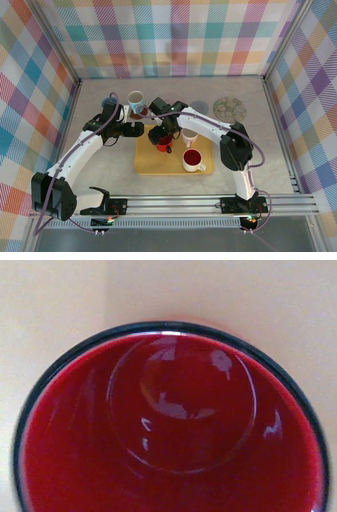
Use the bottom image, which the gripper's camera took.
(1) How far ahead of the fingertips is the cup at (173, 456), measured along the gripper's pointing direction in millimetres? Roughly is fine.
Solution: ~74 millimeters
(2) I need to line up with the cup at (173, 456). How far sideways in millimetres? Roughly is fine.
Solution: right 7 millimeters
